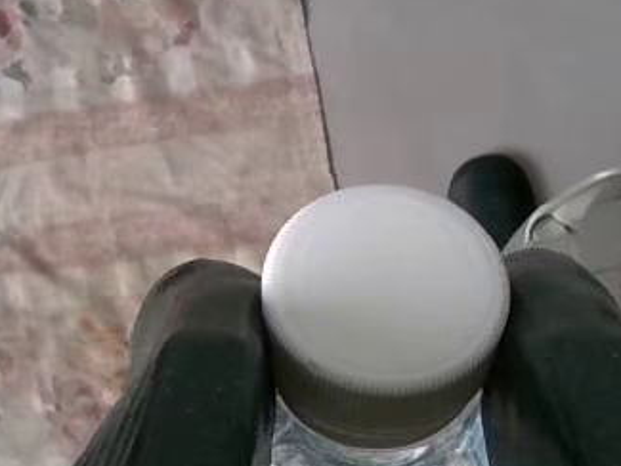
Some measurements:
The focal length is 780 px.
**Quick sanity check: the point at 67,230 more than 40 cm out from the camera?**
yep

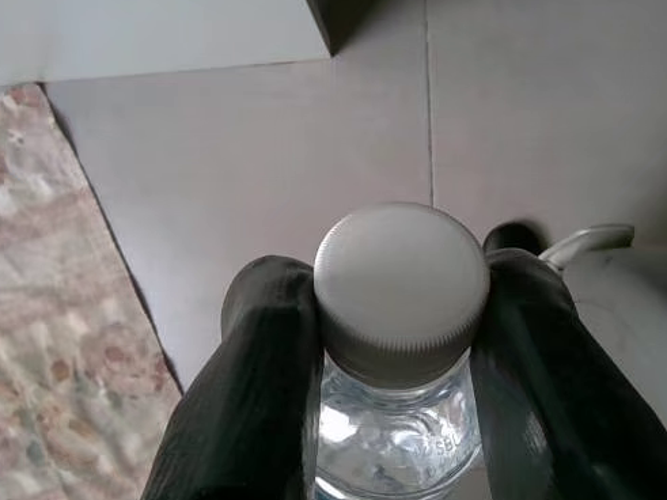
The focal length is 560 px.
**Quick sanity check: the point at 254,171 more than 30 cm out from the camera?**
yep

